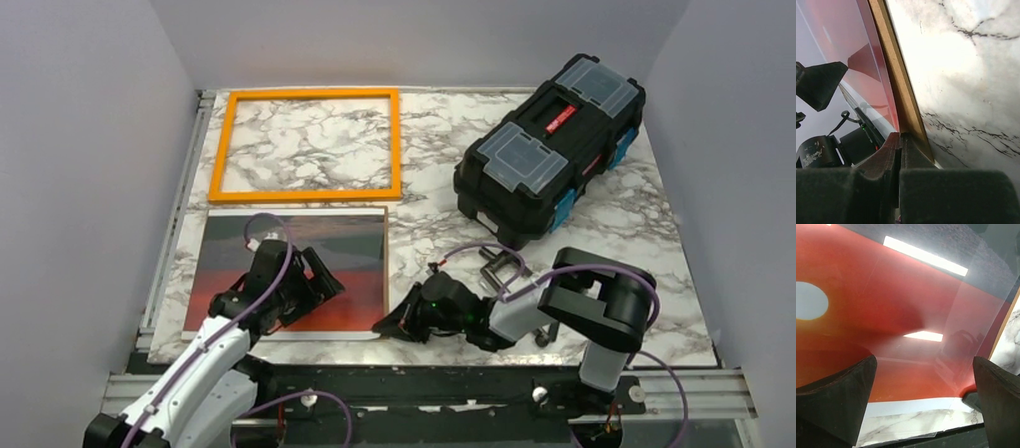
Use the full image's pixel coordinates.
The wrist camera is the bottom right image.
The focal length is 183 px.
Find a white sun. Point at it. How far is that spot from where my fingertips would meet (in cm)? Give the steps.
Where the fingertips would meet: at (925, 361), depth ~ 14.9 cm
White sun: at (804, 300), depth ~ 11.5 cm
Ahead = object depth - fingertip depth = 11.5 - 14.9 = -3.4 cm
Right of the fingertips ~ -7.6 cm
Down from the fingertips ~ -4.3 cm
Total distance = sqrt(ahead**2 + right**2 + down**2) = sqrt((-3.4)**2 + (-7.6)**2 + (-4.3)**2) = 9.4 cm
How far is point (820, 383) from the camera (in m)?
0.090
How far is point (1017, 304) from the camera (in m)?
0.232
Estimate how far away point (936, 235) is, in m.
0.141
